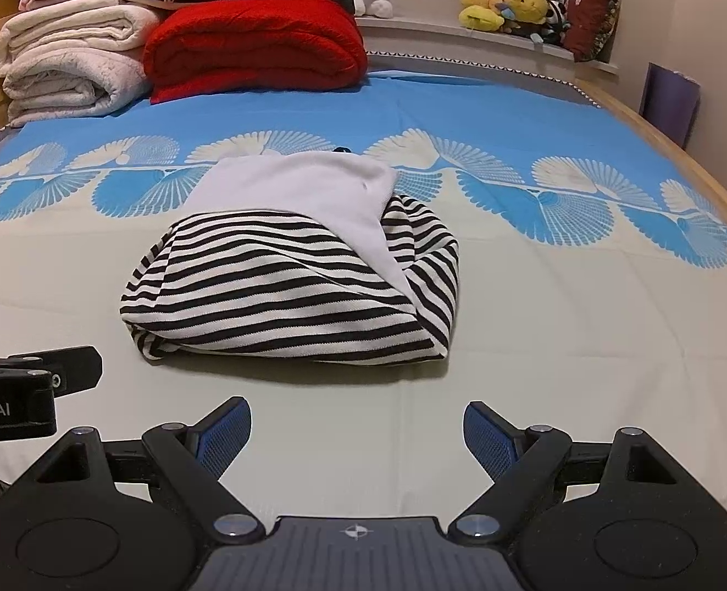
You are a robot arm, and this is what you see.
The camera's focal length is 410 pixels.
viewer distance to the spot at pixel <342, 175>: 435 millimeters
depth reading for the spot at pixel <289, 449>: 284 millimeters
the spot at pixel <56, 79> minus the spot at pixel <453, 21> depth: -463 millimeters
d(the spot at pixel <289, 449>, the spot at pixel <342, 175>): 289 millimeters
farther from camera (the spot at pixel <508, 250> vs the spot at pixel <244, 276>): the spot at pixel <508, 250>
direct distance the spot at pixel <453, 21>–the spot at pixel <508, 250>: 1278 millimeters
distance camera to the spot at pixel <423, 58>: 1271 millimeters
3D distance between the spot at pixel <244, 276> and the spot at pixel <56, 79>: 1116 millimeters
